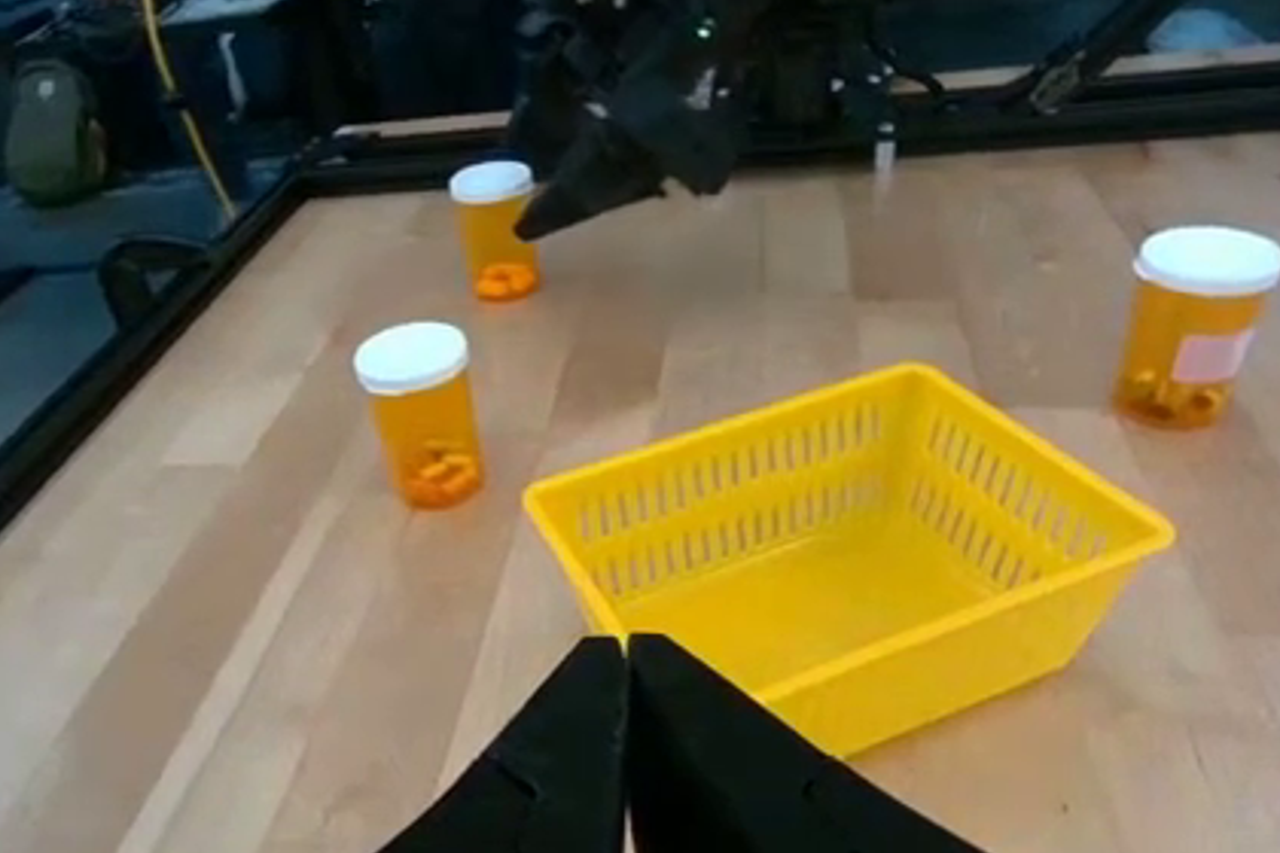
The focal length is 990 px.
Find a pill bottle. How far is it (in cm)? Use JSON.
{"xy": [412, 361], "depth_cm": 37.8}
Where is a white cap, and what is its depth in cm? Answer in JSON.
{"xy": [1211, 260], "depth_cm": 35.4}
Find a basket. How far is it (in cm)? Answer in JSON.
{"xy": [857, 540], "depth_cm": 35.5}
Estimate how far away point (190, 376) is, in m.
0.54
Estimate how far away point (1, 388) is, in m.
2.67
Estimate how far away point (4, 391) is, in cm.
264.8
